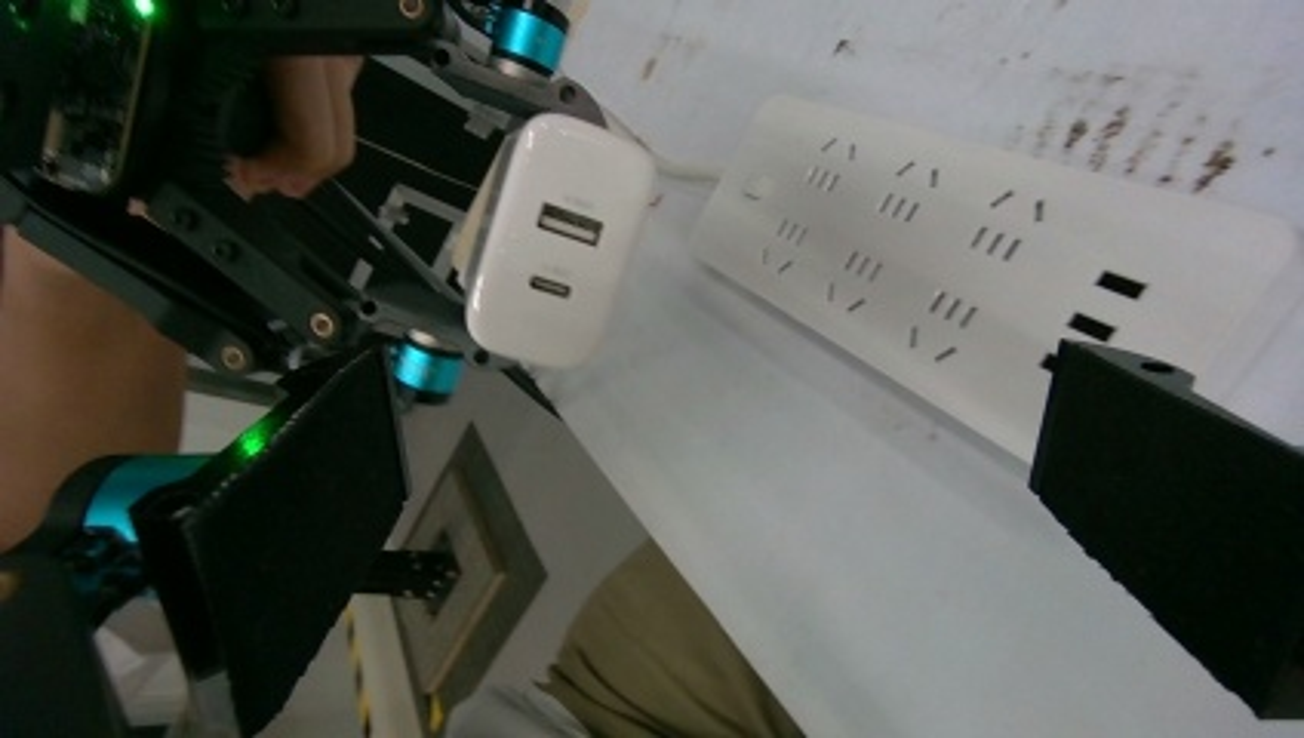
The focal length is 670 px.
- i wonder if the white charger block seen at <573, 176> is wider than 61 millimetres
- no
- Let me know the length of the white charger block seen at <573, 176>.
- Probably 47 millimetres.
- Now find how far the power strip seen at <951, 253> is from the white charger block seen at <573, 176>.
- That's roughly 160 millimetres.
